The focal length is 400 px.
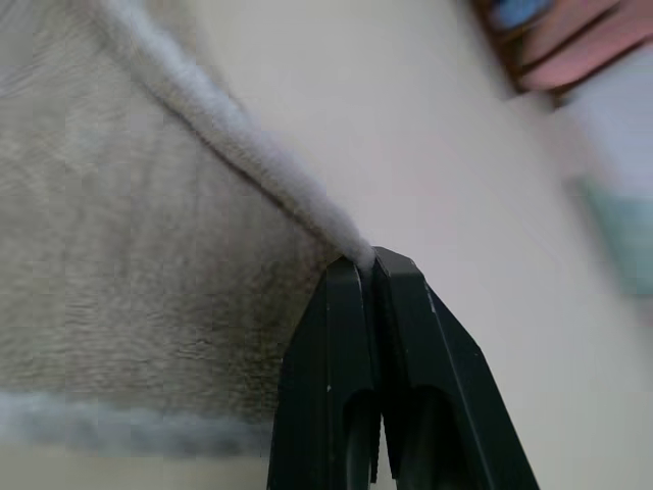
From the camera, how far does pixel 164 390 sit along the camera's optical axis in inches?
2.88

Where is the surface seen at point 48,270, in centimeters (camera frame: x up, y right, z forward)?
(-0.5, -4.9, 7.2)

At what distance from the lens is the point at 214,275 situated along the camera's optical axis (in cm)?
8.6

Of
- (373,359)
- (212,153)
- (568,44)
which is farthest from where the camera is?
(568,44)

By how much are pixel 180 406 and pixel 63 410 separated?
0.74 inches

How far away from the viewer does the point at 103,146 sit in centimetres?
8.6

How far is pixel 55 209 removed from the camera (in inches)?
3.00

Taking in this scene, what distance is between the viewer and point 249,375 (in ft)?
0.27

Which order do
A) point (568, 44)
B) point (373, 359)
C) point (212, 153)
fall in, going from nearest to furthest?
1. point (373, 359)
2. point (212, 153)
3. point (568, 44)

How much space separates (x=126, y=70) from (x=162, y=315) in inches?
2.30

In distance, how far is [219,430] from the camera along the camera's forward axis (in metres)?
0.07

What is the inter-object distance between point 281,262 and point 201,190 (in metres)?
0.02

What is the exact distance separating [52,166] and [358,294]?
0.215 ft

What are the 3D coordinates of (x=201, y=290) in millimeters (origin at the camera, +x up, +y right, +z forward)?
(-9, -25, 84)

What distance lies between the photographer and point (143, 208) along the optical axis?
0.08 metres

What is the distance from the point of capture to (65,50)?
9.0 centimetres

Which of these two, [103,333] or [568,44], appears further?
[568,44]

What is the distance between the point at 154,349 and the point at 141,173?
38 mm

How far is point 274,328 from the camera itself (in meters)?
0.09

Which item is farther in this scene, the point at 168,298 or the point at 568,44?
the point at 568,44

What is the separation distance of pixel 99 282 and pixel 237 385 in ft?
0.11

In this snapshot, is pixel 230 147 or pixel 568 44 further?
pixel 568 44

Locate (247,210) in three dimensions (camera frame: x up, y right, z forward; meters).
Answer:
(0.008, -0.017, 0.094)
